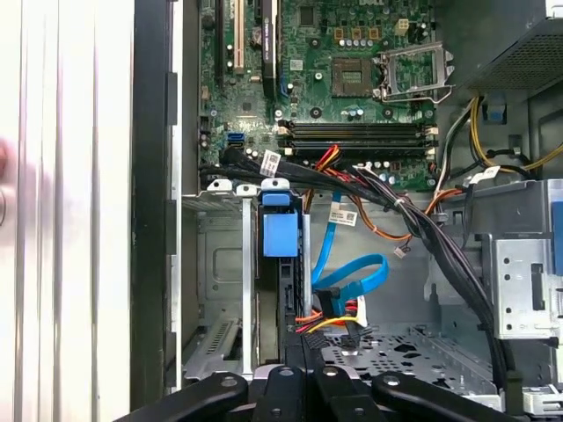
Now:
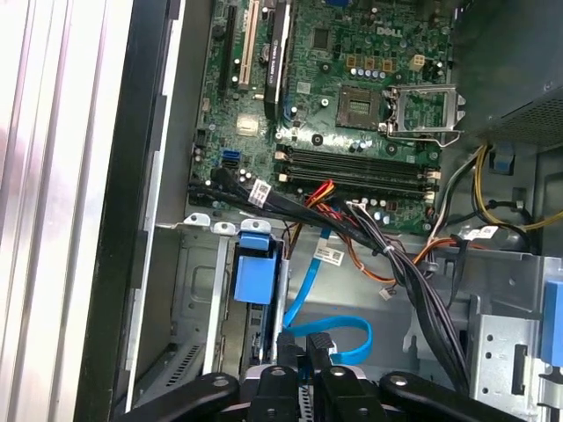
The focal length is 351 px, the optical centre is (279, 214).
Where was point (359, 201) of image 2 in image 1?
[364, 165]
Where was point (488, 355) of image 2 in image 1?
[507, 277]
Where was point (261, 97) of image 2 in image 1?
[257, 78]
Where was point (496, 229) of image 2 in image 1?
[498, 168]
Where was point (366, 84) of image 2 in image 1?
[355, 54]
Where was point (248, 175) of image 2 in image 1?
[254, 153]
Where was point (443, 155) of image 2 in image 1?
[438, 112]
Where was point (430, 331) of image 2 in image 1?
[450, 270]
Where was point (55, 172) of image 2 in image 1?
[68, 177]
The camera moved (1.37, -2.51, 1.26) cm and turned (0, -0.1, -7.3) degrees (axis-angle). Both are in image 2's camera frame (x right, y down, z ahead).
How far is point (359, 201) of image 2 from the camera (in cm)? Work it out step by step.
In image 1: (364, 165)
Lens distortion: small
Without the rotation = (364, 165) rotated by (0, 0.1, 7.3) degrees = (370, 176)
Parallax in y = 176 - 201 = -25 px
Pixels from centre = 176 - 214 = -38 px
Depth = (focal length * move down - pixels from centre * move ahead) / parallax = (351 * (-2.51) - (-38) * 1.26) / (-25) = (-881.01 - (-47.88)) / (-25) = -833.13 / (-25) = 33.3 cm
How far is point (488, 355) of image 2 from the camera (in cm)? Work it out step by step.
In image 1: (507, 277)
Lens distortion: small
Without the rotation = (507, 277) rotated by (0, 0.1, 7.3) degrees = (498, 306)
Parallax in y = 306 - 355 = -49 px
Pixels from centre = 306 - 214 = 92 px
Depth = (focal length * move down - pixels from centre * move ahead) / parallax = (351 * (-2.51) - 92 * 1.26) / (-49) = (-881.01 - 115.92) / (-49) = -996.93 / (-49) = 20.3 cm
